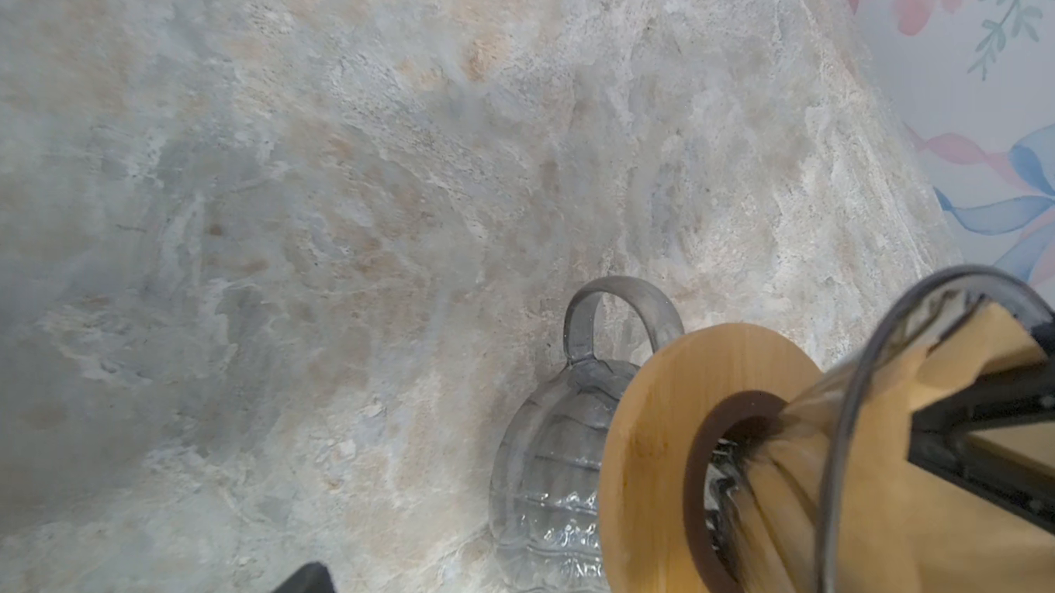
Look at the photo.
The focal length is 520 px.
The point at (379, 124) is 0.0 inches above the table.
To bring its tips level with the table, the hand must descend 5.4 inches.
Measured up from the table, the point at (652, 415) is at 4.3 inches.
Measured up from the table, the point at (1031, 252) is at 1.1 inches.
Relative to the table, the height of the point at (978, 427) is 6.3 inches.
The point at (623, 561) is 4.3 inches above the table.
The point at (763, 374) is 4.3 inches above the table.
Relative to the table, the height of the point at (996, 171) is 1.1 inches.
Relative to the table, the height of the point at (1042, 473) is 6.6 inches.
